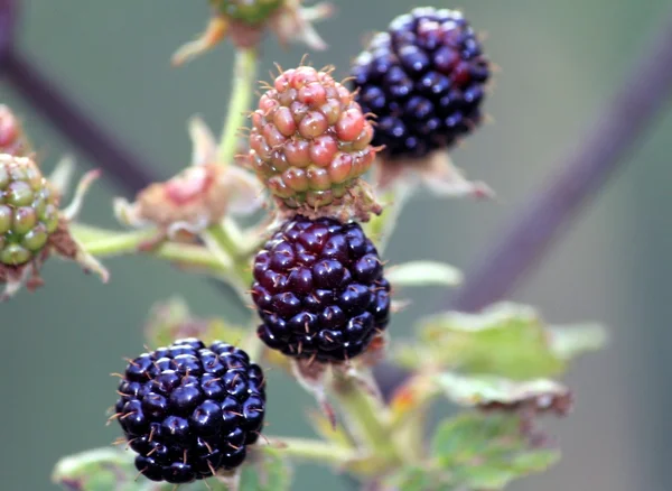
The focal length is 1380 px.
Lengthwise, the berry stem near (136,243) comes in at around 0.018 metres.
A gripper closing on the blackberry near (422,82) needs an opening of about 0.017 metres.
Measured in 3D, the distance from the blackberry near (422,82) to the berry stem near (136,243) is 0.036 metres.
